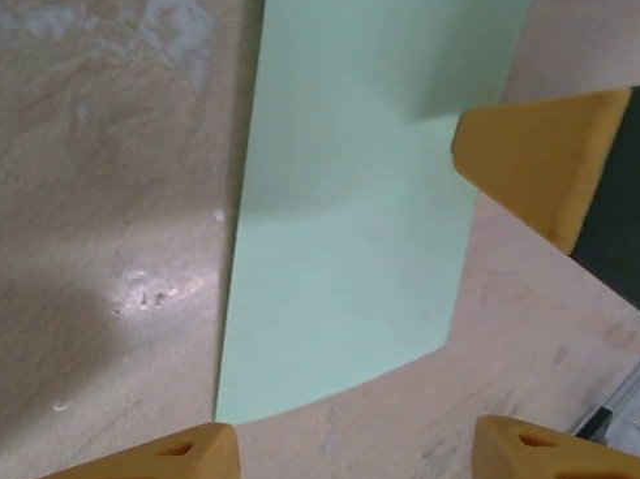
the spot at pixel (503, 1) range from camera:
5.9 in
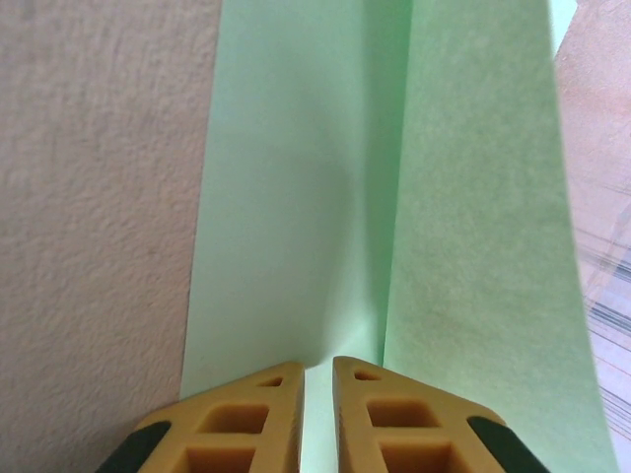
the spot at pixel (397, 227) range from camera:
3.8 in
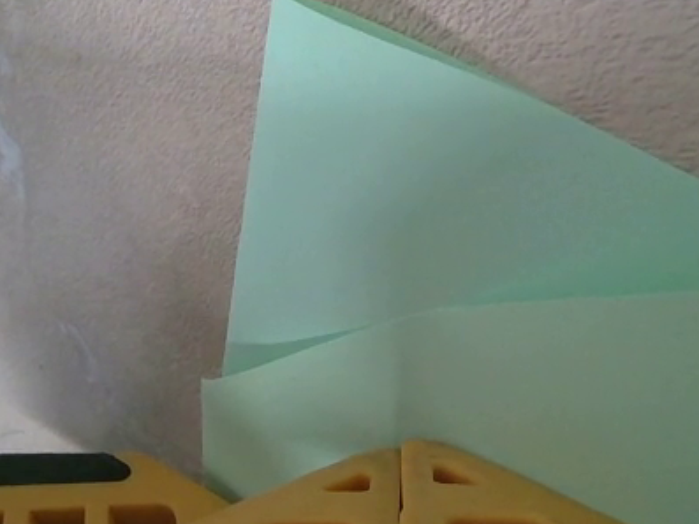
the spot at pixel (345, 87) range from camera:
3.0 in
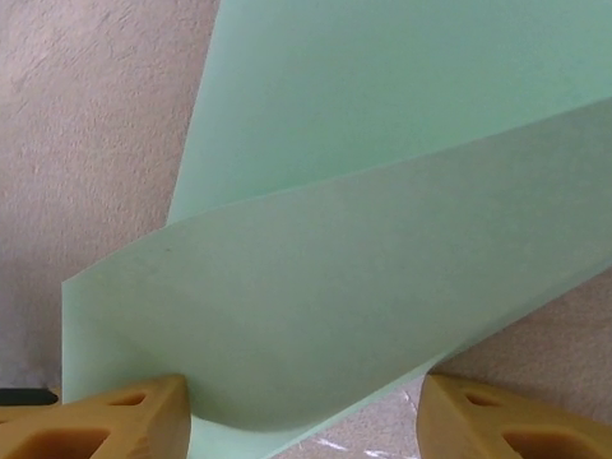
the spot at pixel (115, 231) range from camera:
4.3 in
